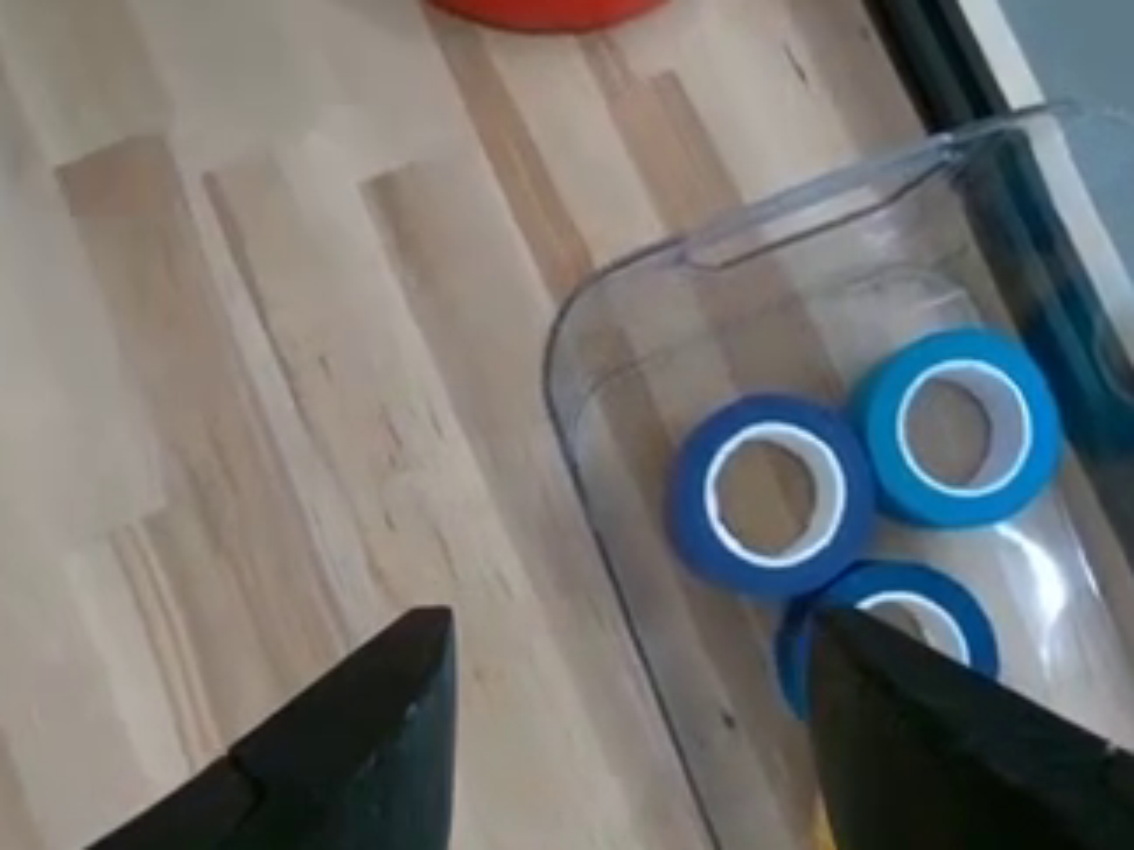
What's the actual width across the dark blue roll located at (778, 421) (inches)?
2.4 inches
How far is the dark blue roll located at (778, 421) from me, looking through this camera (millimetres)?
344 millimetres
